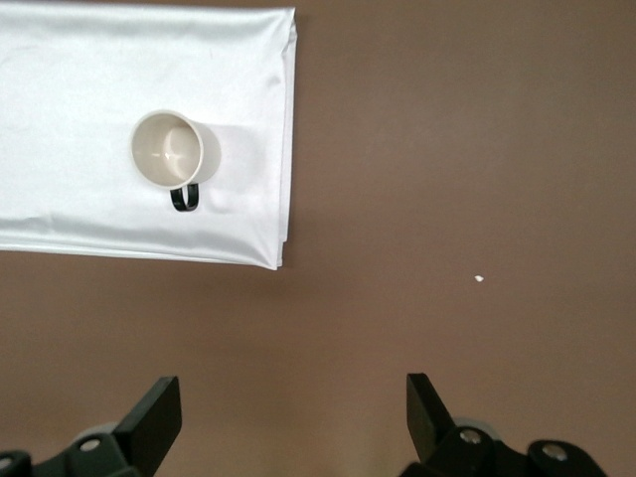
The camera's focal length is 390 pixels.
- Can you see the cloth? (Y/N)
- Y
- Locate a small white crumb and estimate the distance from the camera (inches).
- (478, 279), 21.6 inches
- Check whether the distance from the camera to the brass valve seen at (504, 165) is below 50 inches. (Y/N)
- not in this picture
